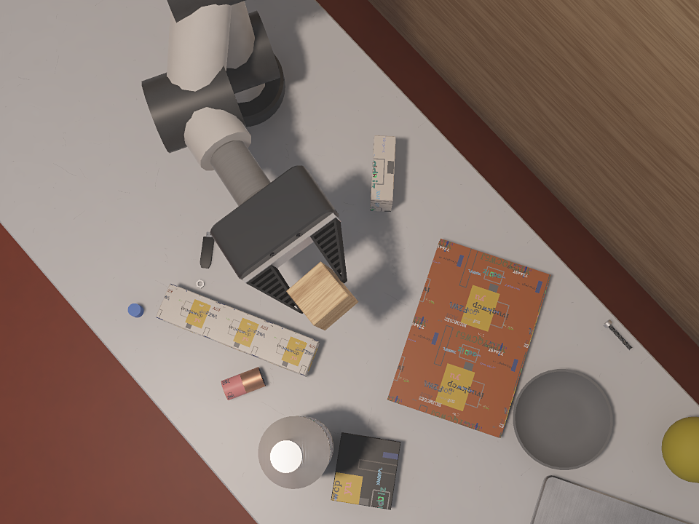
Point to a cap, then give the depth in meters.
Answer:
(135, 310), 1.218 meters

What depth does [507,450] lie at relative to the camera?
1206 mm

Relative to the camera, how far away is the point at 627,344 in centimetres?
121.8

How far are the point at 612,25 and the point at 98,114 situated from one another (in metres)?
0.685

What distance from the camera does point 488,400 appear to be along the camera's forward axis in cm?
119.7

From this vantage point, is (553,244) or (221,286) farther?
(553,244)

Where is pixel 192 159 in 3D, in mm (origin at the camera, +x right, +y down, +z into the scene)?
(-206, -135, 1268)

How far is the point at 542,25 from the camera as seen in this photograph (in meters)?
1.429

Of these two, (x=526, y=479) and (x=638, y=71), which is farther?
(x=638, y=71)

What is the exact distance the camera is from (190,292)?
1.200 metres

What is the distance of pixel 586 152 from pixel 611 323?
49.9 cm

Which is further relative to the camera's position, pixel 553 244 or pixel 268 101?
pixel 553 244

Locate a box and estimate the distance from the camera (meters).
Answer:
[383, 173], 1.194 meters

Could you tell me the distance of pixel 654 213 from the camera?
1591 millimetres

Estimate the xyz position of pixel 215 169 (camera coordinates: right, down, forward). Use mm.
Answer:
(-144, -100, 1040)

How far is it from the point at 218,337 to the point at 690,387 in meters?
1.072

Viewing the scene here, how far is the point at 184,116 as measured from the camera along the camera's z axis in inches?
40.76

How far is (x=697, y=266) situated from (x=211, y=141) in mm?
934

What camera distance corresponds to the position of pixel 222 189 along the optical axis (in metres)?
1.261
